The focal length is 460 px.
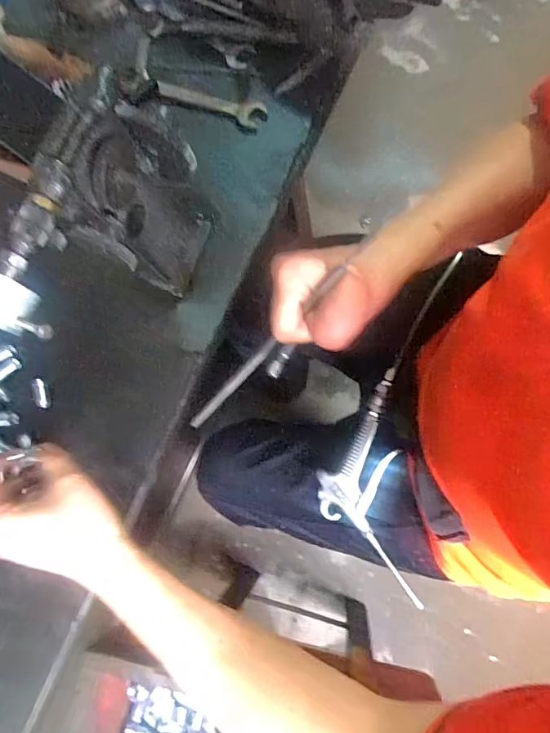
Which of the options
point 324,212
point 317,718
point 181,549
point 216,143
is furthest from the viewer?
point 324,212

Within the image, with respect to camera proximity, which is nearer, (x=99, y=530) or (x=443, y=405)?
(x=99, y=530)

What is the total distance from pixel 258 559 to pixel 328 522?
49.3 cm

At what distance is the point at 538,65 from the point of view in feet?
4.48

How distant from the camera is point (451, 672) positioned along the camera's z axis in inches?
33.68

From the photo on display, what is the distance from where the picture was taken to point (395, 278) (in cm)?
31.8

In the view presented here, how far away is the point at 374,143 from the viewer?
1.18m

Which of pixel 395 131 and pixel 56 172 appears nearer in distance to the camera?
pixel 56 172

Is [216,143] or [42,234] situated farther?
[216,143]

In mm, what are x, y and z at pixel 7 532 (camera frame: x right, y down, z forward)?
(-181, 112, 314)

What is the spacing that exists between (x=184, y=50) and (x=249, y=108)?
104 mm

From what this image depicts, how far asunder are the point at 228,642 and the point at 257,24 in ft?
1.98

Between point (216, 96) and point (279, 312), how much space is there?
1.084 ft

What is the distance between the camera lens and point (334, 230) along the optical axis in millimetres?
1137

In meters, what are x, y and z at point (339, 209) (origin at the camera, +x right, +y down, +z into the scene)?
(0.154, -0.374, 1.108)

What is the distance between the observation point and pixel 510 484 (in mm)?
299

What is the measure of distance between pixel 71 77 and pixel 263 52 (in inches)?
8.35

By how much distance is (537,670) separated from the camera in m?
0.83

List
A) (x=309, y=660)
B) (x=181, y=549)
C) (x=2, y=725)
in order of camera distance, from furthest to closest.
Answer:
(x=181, y=549) → (x=2, y=725) → (x=309, y=660)

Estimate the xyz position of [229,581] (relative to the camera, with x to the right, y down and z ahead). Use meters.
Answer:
(-0.092, 0.434, 0.936)

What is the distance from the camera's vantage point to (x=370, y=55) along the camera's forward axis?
1173 millimetres

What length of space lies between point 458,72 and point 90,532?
154.0 centimetres

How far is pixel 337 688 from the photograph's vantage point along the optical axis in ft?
0.91
